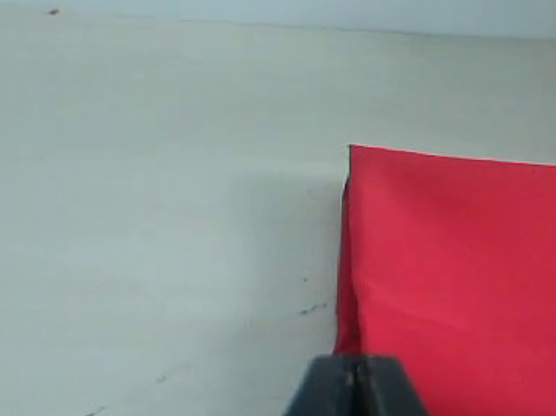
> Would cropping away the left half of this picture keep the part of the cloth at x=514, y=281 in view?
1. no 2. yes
2.
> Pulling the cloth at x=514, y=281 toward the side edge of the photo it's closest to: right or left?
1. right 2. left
1.
